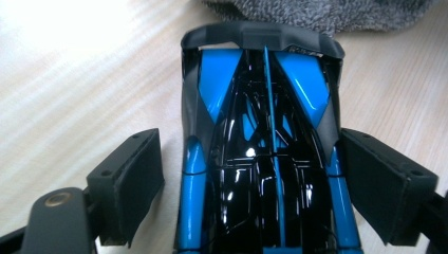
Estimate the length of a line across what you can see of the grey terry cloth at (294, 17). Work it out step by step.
Actual size ≈ 12.7 cm
Opposite edges: (221, 17), (420, 17)
Apparent size = 420 - 221 = 199 px
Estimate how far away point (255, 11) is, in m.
0.115
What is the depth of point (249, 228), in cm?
6.9
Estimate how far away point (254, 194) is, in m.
0.071
